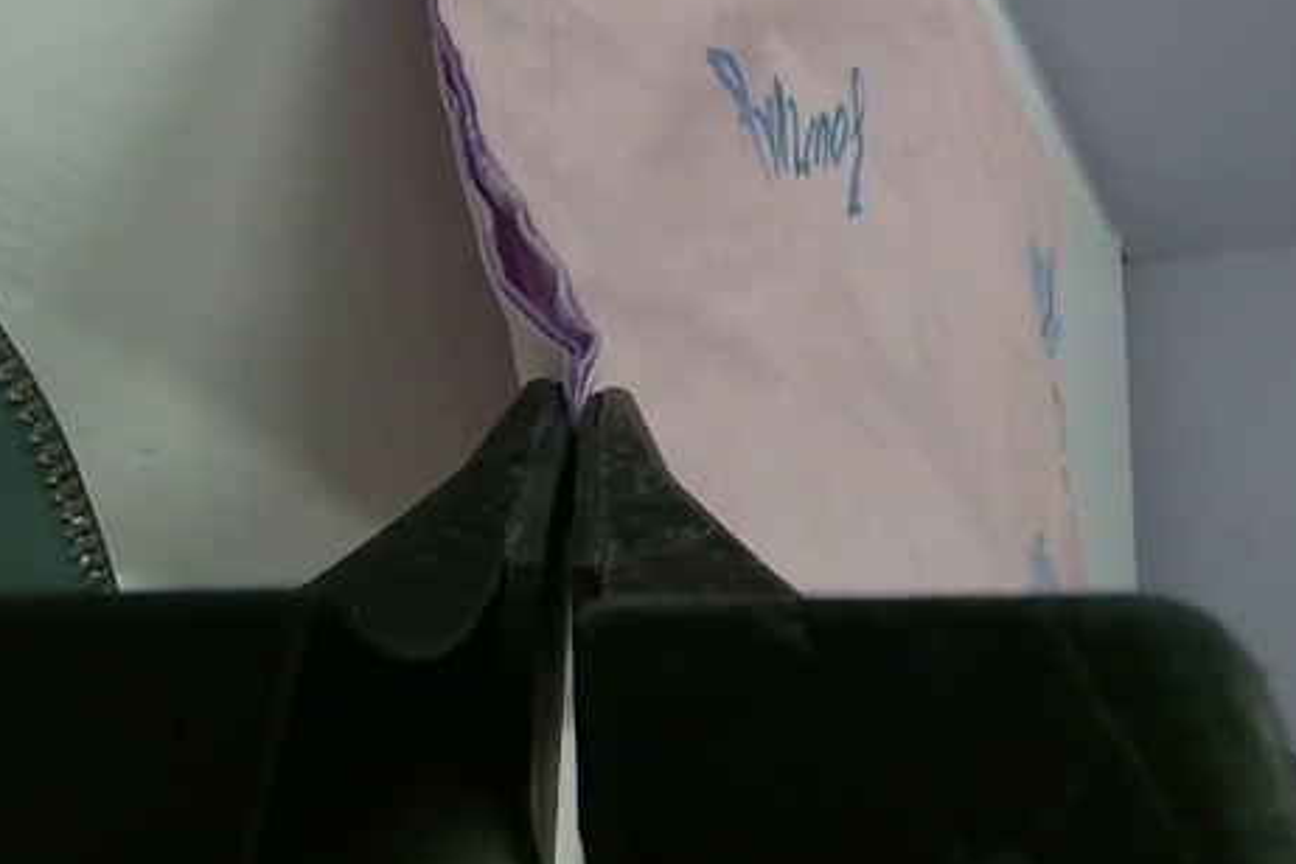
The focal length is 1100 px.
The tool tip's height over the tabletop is 6.6 centimeters.
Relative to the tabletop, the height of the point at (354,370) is 0.0 centimeters.
